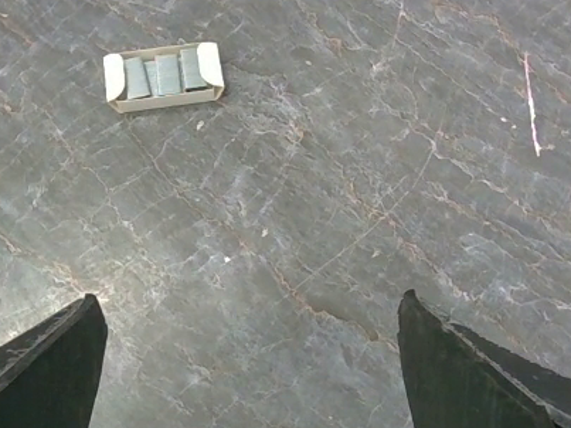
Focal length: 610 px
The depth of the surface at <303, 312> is 0.301m.
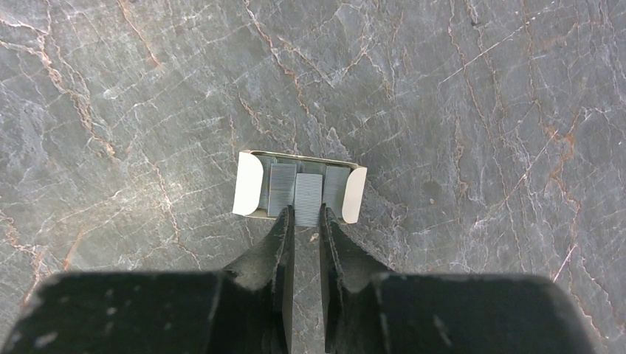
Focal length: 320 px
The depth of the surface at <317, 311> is 0.188m.
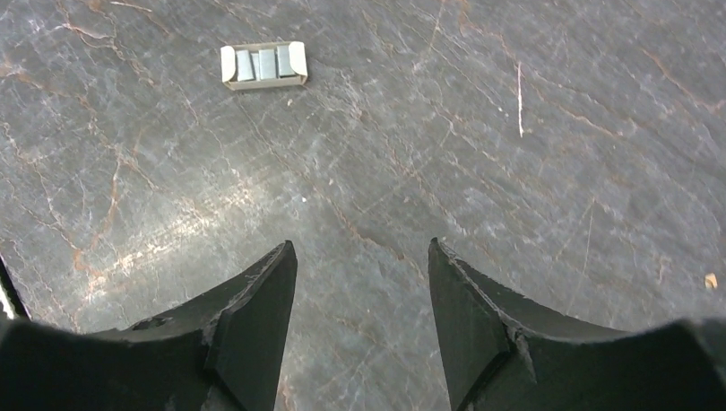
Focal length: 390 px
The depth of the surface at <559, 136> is 0.314m.
